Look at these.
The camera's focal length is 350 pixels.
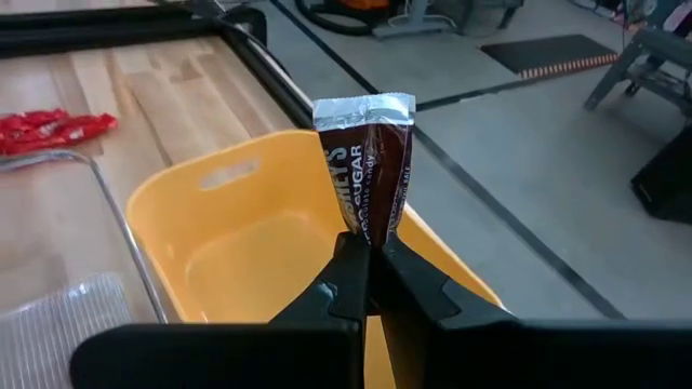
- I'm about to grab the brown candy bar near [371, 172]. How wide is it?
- 2.2 centimeters.
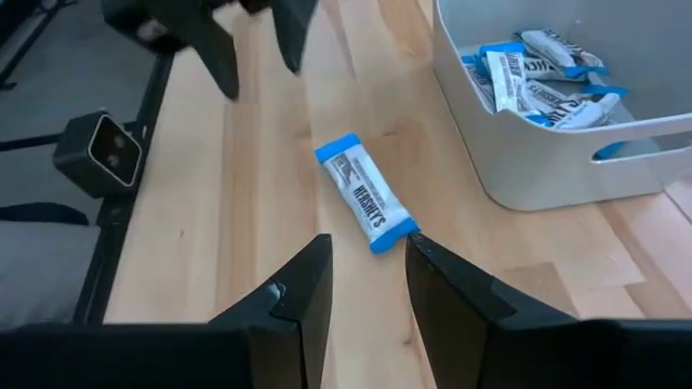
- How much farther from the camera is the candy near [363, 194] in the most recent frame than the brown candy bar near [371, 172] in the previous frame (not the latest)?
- 13.5 centimeters.
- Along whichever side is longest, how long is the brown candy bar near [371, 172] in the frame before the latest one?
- 3.8 centimeters.
